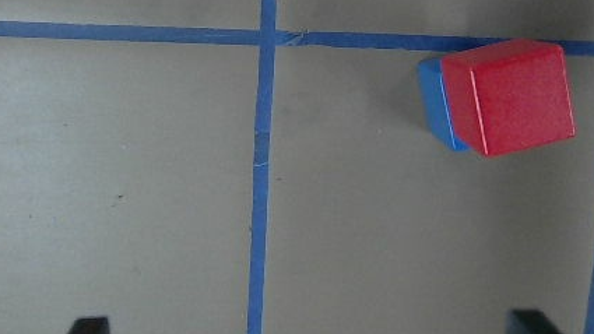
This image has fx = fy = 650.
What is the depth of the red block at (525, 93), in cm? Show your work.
True span: about 6.2 cm
Opposite edges: (450, 108), (568, 85)
Span in the image = sqrt((568 - 450)^2 + (108 - 85)^2) = 120 px
Depth = focal length * true span / span in the image = 650 * 6.2 / 120 = 33.6 cm
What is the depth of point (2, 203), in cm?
43.4
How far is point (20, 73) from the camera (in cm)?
42.0
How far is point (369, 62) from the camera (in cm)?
42.5
